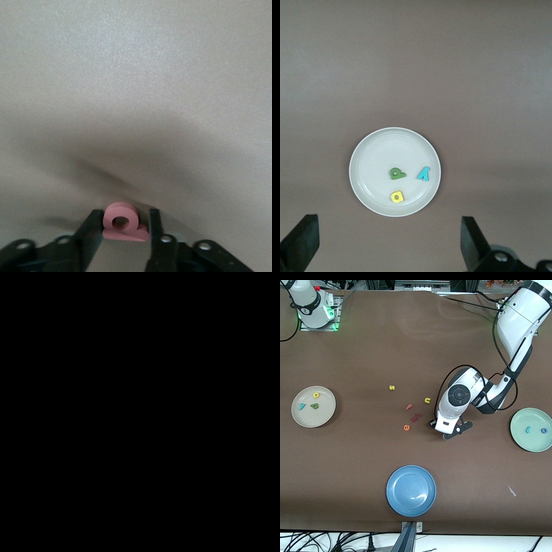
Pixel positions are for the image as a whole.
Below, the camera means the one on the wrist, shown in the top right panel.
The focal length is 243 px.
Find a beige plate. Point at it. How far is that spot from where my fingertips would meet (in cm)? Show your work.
Where the fingertips would meet: pixel (391, 221), depth ≈ 16.4 cm
Beige plate: pixel (374, 158), depth ≈ 53.9 cm
Ahead = object depth − fingertip depth = 53.9 − 16.4 = 37.5 cm
Right of the fingertips ≈ -6.4 cm
Down from the fingertips ≈ -0.4 cm
Straight-line distance = √(ahead² + right² + down²) = √(37.5² + (-6.4)² + (-0.4)²) = 38.0 cm
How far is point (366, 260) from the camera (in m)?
0.569
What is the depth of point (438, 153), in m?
0.538
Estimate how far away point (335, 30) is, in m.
0.521
